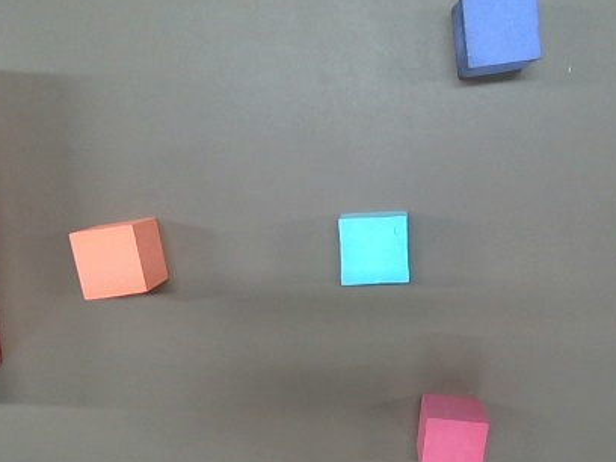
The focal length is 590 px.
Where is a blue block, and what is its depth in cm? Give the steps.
Location: (494, 18)
Opposite edges: (455, 34), (537, 25)
Apparent size = sqrt((537 - 455)^2 + (34 - 25)^2) = 82 px
Physical size: about 6.6 cm
Distance from the camera = focal length * physical size / apparent size = 590 * 6.6 / 82 = 47.5 cm
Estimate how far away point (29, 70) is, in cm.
54.3
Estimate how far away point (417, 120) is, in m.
0.54
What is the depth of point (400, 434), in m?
0.62
